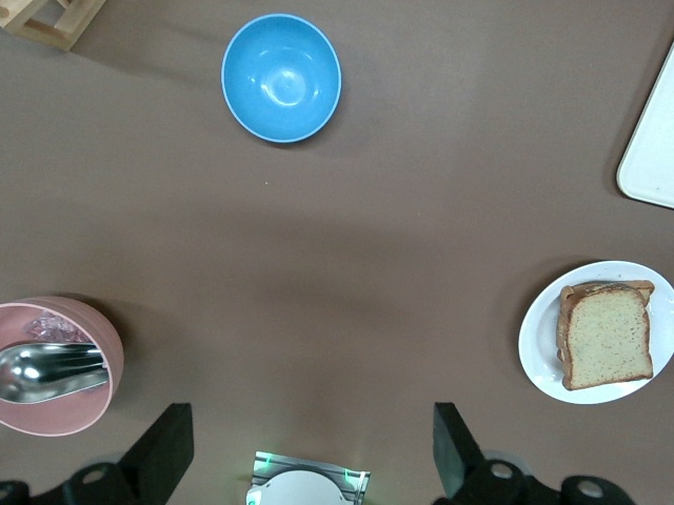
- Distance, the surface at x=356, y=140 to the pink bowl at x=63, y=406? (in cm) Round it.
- 56 cm
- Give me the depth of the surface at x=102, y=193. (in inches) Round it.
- 22 in
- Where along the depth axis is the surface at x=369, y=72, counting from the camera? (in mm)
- 503 mm
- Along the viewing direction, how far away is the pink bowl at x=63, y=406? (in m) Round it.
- 0.58 m
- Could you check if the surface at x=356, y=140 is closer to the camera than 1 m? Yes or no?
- yes
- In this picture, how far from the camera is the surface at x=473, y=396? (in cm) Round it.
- 64 cm
